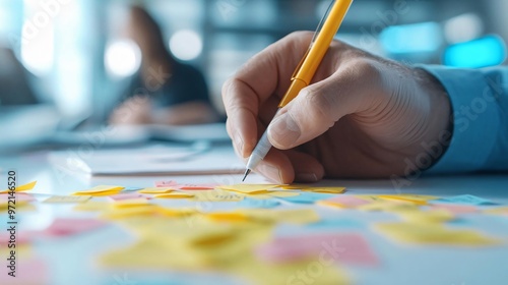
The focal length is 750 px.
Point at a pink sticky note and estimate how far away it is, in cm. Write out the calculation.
Pixel: (319, 248)
Opposite edges: (256, 248), (371, 249)
Apparent span = sqrt((371 - 256)^2 + (249 - 248)^2) = 115 px
Actual span ≈ 4.3 cm
Depth = focal length * actual span / apparent span = 750 * 4.3 / 115 = 28.0 cm
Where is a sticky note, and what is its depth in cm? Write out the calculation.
Pixel: (433, 234)
Opposite edges: (374, 227), (499, 241)
Apparent span = sqrt((499 - 374)^2 + (241 - 227)^2) = 126 px
Actual span ≈ 5.0 cm
Depth = focal length * actual span / apparent span = 750 * 5.0 / 126 = 29.8 cm
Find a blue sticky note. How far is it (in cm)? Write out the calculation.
Pixel: (464, 201)
Opposite edges: (433, 201), (495, 204)
Apparent span = sqrt((495 - 433)^2 + (204 - 201)^2) = 62 px
Actual span ≈ 3.0 cm
Depth = focal length * actual span / apparent span = 750 * 3.0 / 62 = 36.3 cm
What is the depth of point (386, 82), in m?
0.398
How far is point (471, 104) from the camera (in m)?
0.451
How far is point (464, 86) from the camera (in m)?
0.456
